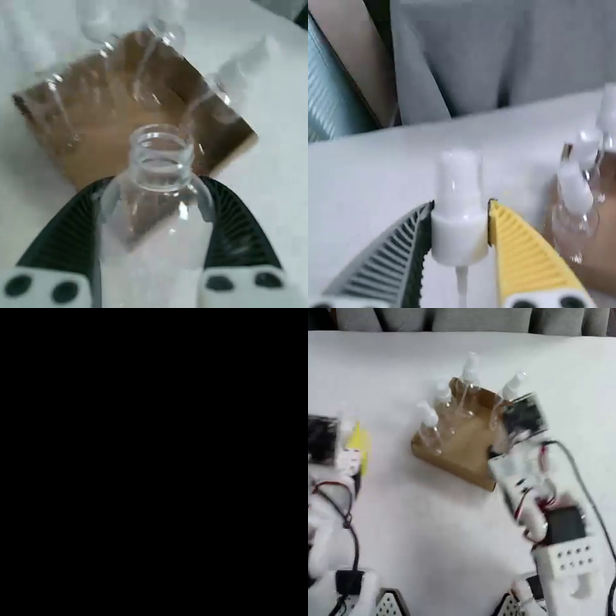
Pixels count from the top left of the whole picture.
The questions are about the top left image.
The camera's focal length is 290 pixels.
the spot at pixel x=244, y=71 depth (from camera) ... 14.6 inches.
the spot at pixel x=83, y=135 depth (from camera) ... 11.6 inches.
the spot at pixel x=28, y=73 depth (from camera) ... 12.6 inches.
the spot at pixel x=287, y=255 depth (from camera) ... 11.0 inches.
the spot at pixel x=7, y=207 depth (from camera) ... 10.2 inches.
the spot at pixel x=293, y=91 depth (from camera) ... 14.5 inches.
